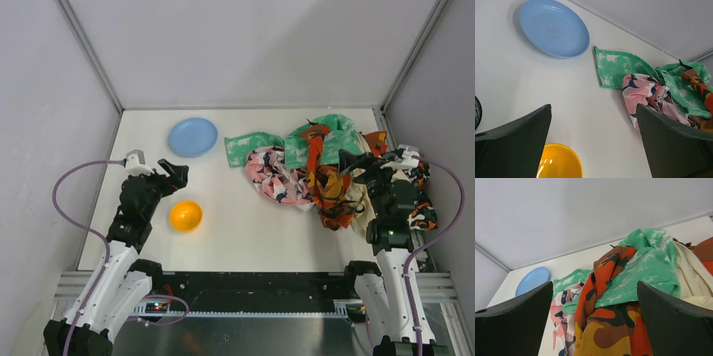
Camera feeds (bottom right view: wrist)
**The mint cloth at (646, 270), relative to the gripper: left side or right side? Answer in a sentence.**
Aligning the TCP with the mint cloth at (646, 270) requires a shift to the right.

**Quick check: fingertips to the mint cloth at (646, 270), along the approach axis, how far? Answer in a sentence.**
Counting only the direction the gripper points, the mint cloth at (646, 270) is ahead of the jaw tips by 3.6 in.

